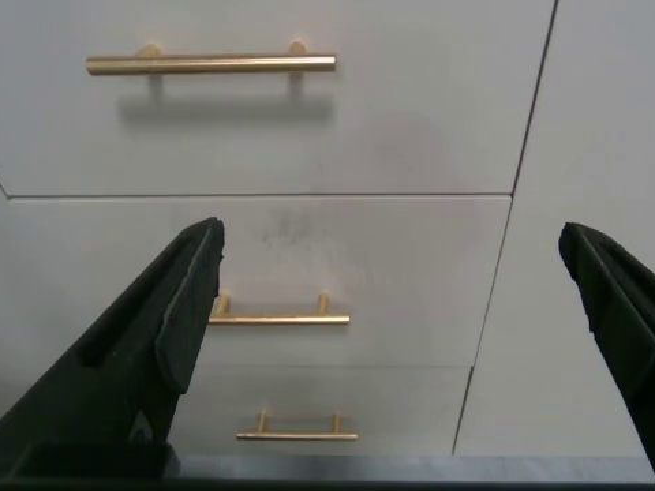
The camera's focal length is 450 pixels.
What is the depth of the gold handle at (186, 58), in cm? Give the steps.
Physical span ≈ 15.2 cm
Endpoints: (86, 60), (336, 57)
Span in the image = √((336 - 86)² + (60 - 57)²) = 250 px
Distance from the camera = focal length × physical span / span in the image = 450 × 15.2 / 250 = 27.4 cm
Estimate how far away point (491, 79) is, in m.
0.297
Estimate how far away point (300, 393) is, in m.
0.577
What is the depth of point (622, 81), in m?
0.297
